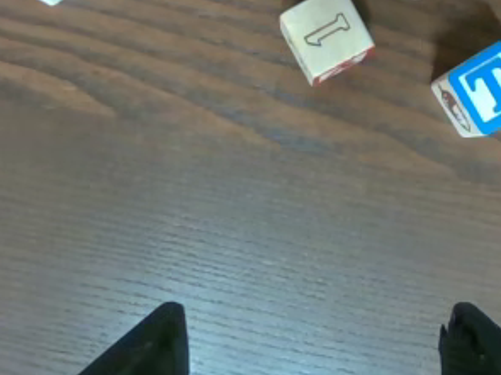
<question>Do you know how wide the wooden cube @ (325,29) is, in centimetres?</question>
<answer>Maybe 3.1 cm.</answer>
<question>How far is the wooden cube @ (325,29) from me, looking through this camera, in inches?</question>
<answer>That's 8.9 in.</answer>
